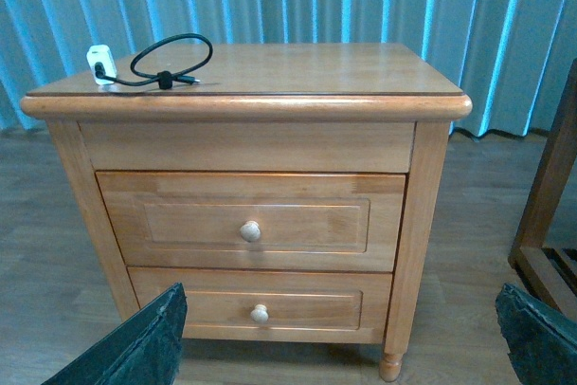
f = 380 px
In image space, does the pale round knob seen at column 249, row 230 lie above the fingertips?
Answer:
Yes.
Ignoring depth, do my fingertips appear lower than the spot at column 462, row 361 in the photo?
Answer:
No.
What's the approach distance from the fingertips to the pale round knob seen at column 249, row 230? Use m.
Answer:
About 0.307 m.
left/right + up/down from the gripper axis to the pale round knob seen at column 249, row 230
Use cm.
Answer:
Move the gripper 7.5 cm left and 18.5 cm down.
